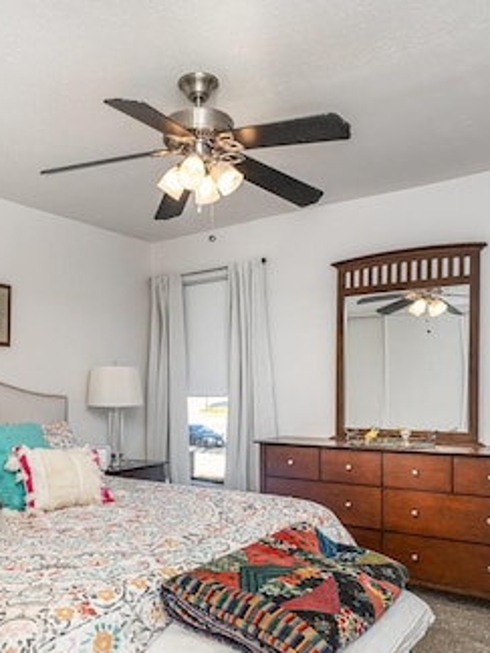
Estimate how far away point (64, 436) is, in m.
3.674
